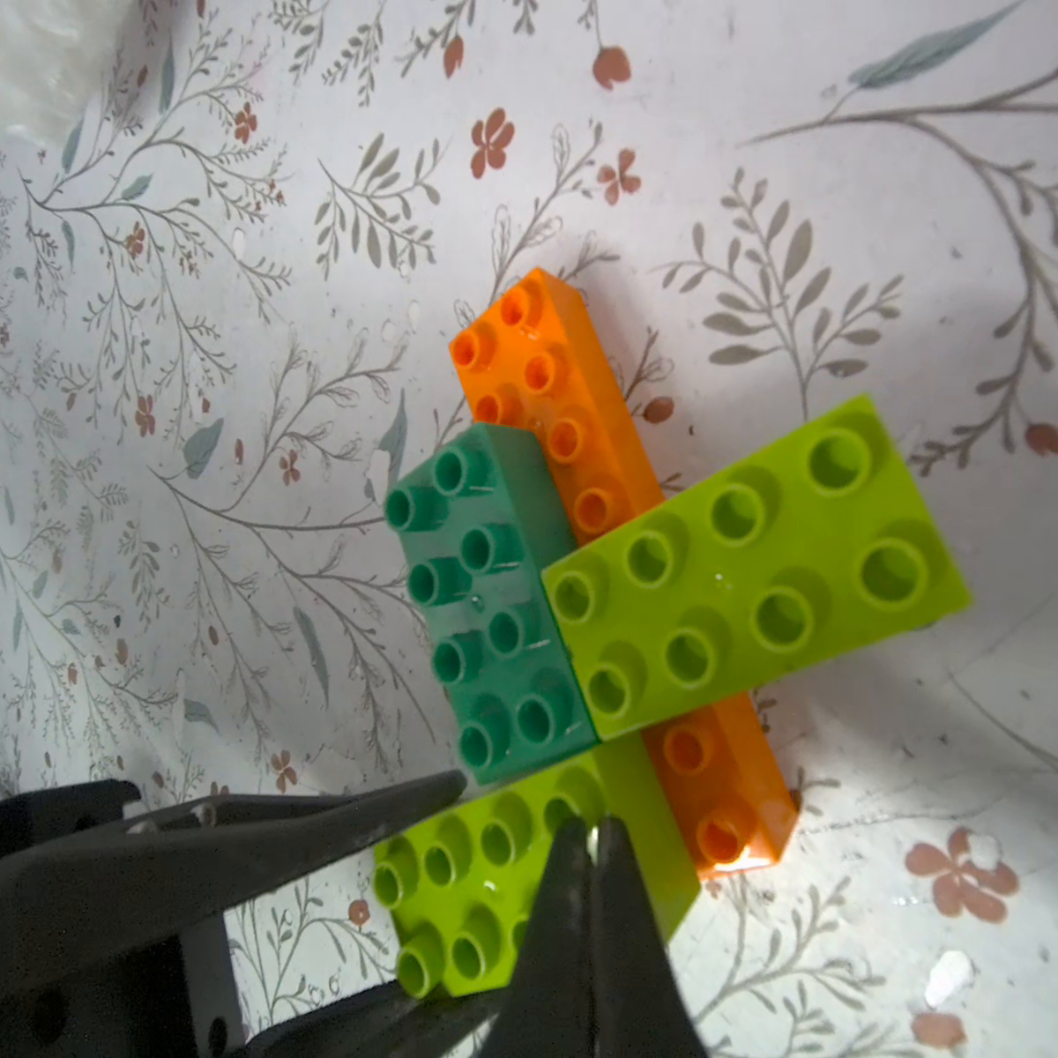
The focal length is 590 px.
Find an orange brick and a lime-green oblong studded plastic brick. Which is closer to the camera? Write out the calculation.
Orange brick: pixel (714, 762), depth ≈ 11.3 cm
Lime-green oblong studded plastic brick: pixel (796, 560), depth ≈ 8.7 cm
Depths: 8.7 < 11.3
Answer: lime-green oblong studded plastic brick
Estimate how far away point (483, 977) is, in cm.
11.3
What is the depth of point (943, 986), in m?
0.114
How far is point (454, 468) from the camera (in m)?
0.122
